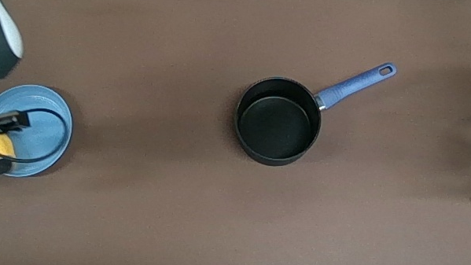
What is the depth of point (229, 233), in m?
1.025
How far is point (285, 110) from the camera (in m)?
1.109
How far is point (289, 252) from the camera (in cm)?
101.3
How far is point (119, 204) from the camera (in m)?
1.039
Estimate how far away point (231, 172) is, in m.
1.062
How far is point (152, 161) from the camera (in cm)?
106.9
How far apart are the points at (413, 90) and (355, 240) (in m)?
0.351
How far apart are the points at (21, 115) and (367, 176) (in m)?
0.683
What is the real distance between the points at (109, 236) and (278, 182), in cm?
35.6
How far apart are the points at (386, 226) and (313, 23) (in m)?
0.470
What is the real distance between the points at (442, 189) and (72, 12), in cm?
89.6
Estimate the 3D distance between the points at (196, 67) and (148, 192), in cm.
29.3
